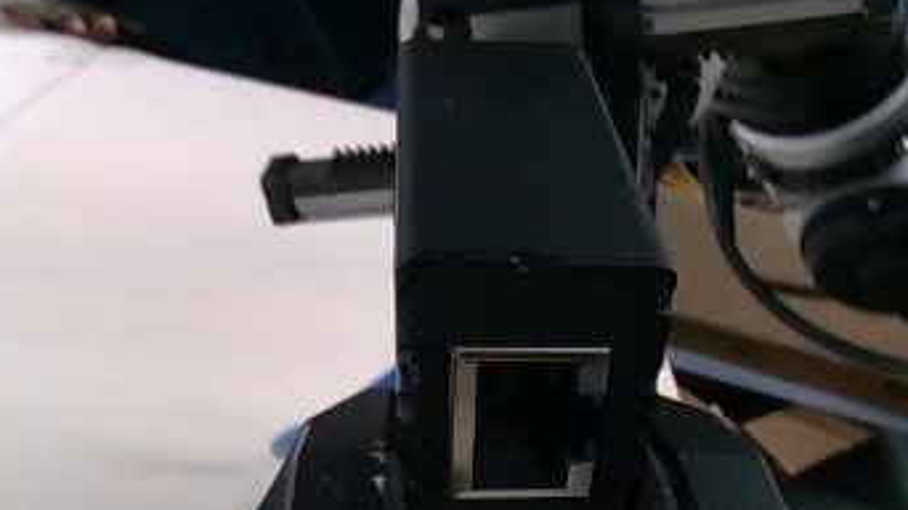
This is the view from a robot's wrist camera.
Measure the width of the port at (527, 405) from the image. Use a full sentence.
Width-wise, the port at (527, 405) comes in at 1.2 cm.
